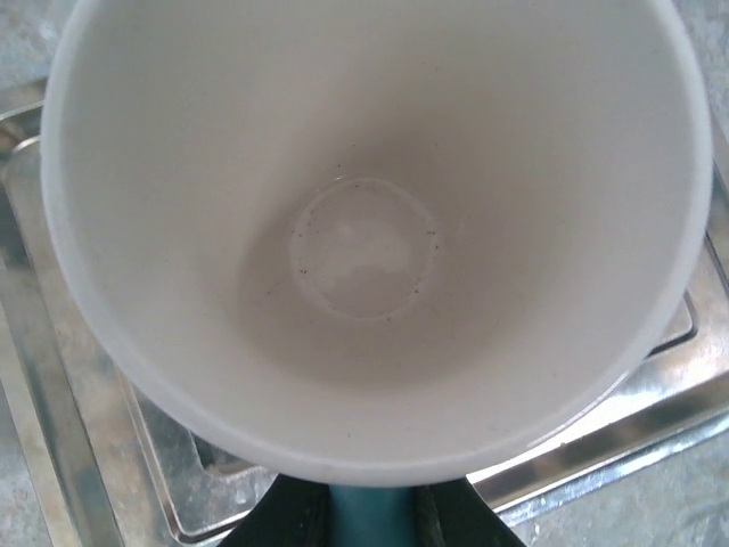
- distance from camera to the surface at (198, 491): 19.6 cm
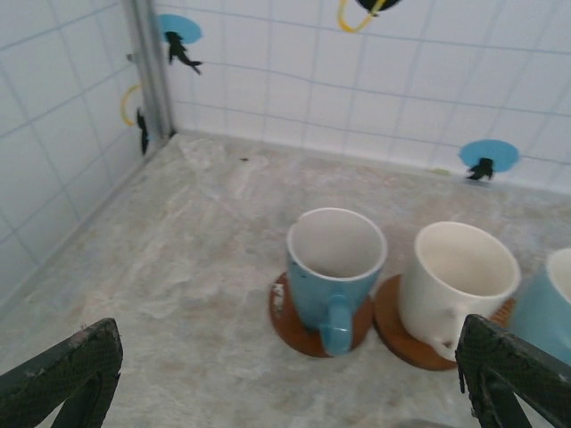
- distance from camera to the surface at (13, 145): 38.3 cm
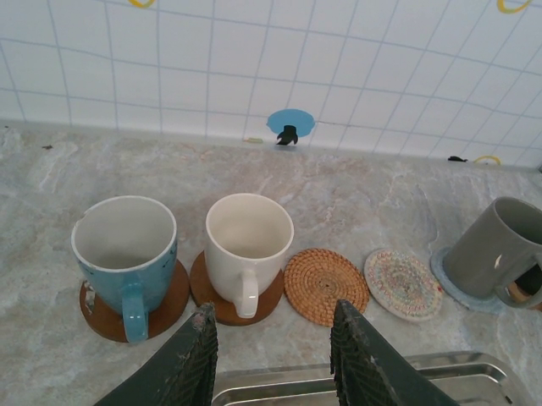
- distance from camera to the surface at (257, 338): 34.9 cm
